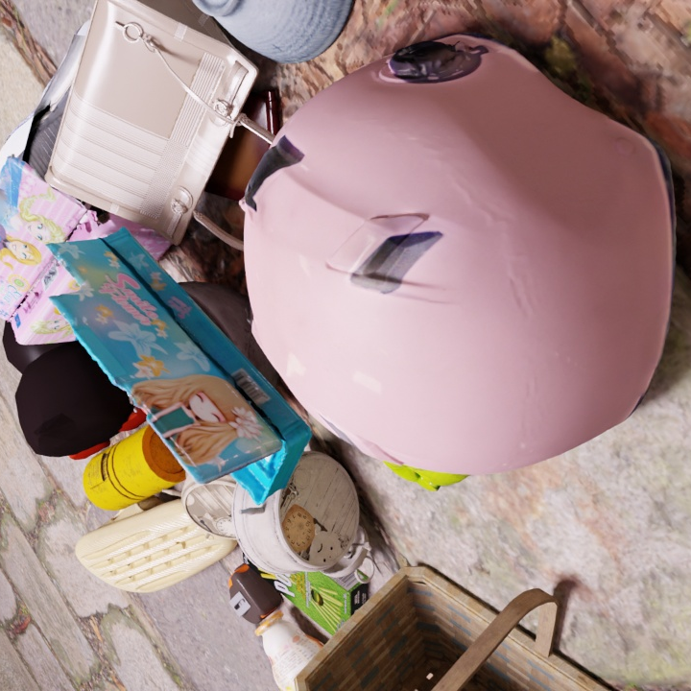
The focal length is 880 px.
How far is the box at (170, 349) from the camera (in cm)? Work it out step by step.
Edges: (68, 242), (282, 489)
Actual size parallel to the image plane ≈ 23.9 cm
Apparent size = √((282 − 68)² + (489 − 242)²) = 327 px
Distance = focal length × actual size / apparent size = 880 × 23.9 / 327 = 64.3 cm
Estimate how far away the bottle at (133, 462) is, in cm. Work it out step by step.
Edges: (87, 496), (169, 450)
Actual size parallel to the image plane ≈ 10.3 cm
Apparent size = √((169 − 87)² + (496 − 450)²) = 94 px
Distance = focal length × actual size / apparent size = 880 × 10.3 / 94 = 96.4 cm
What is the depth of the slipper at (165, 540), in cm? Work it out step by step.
Edges: (75, 554), (236, 543)
Actual size parallel to the image plane ≈ 18.7 cm
Apparent size = √((236 − 75)² + (554 − 543)²) = 161 px
Distance = focal length × actual size / apparent size = 880 × 18.7 / 161 = 102.2 cm
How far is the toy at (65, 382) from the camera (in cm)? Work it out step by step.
Edges: (4, 326), (108, 442)
Actual size parallel to the image plane ≈ 17.1 cm
Apparent size = √((108 − 4)² + (442 − 326)²) = 156 px
Distance = focal length × actual size / apparent size = 880 × 17.1 / 156 = 96.5 cm
